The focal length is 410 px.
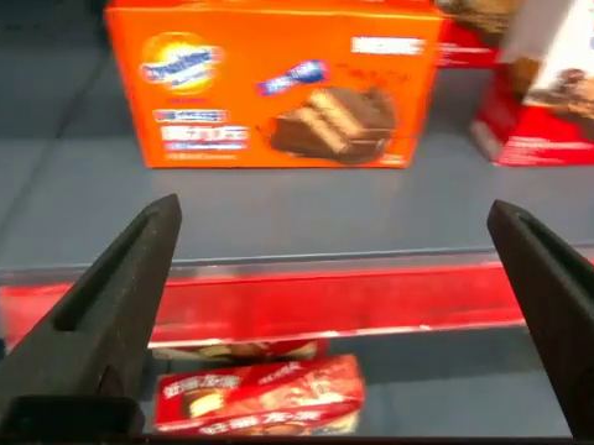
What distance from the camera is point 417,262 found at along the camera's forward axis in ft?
0.768

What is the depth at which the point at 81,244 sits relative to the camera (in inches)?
9.26

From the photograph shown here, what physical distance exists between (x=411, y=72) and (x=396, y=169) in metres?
0.076

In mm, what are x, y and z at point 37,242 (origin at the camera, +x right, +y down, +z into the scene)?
(-148, 12, 234)

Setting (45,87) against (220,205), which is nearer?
(220,205)

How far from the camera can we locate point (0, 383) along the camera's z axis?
0.065 metres

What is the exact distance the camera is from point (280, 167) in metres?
0.291

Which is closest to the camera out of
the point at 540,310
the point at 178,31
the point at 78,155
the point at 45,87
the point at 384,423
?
the point at 540,310

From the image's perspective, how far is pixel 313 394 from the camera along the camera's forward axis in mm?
511

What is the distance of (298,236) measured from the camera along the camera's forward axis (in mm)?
243

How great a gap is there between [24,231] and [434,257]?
0.242m

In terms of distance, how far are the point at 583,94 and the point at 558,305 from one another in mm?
235

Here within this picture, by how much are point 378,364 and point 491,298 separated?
451 millimetres

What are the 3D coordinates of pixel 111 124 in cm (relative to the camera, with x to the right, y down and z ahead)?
(-14.8, -7.9, 32.6)

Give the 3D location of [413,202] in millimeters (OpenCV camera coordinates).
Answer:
(79, -14, 269)

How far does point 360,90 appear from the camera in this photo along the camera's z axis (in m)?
0.250

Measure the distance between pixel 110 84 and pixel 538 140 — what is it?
0.361 metres

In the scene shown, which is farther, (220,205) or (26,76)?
(26,76)

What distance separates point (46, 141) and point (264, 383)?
37.2 cm

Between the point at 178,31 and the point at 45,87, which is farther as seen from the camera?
the point at 45,87

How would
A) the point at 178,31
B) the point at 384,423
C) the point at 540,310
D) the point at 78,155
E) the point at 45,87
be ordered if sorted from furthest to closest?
the point at 384,423
the point at 45,87
the point at 78,155
the point at 178,31
the point at 540,310

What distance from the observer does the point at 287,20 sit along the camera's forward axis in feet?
0.729

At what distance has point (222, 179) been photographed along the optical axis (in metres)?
0.281
